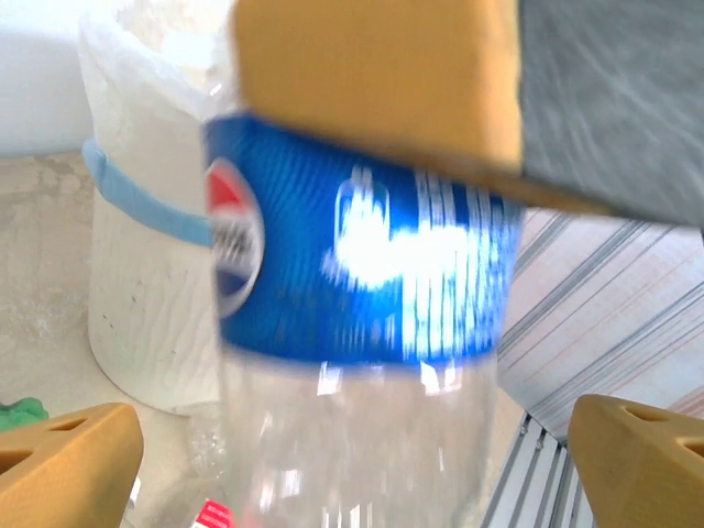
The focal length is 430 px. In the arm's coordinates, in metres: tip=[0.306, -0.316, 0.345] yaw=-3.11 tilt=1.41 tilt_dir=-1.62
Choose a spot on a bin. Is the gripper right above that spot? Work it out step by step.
Bin: pixel (144, 276)
Spot straight below the gripper: (351, 417)
Gap right in the image ≈ -0.083 m
Gap up in the image ≈ 0.174 m
Image right, in the arm's axes = (cos(yaw), sin(yaw)) = (cos(-3.11), sin(-3.11)) = (-1.000, -0.032)
Image up, in the arm's axes = (-sin(yaw), cos(yaw)) = (0.032, -1.000)
Move = gap right * image right + gap up * image up = -0.083 * (-1.000, -0.032) + 0.174 * (0.032, -1.000) = (0.089, -0.171) m
Goal = tip + move = (0.306, -0.316) + (0.089, -0.171) = (0.395, -0.487) m
Length of the move = sqrt(0.089^2 + (-0.171)^2) = 0.193 m
Lined up (within 0.02 m)? 0.193 >= 0.02, so no
